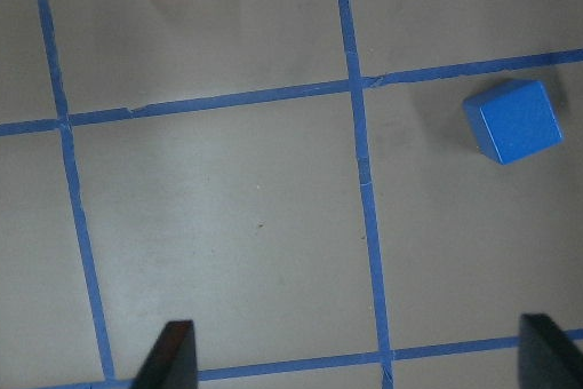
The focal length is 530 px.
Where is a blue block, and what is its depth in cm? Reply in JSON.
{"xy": [513, 122], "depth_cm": 38.8}
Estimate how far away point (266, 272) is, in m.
0.459
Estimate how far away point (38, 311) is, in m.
0.466
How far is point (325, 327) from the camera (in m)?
0.464
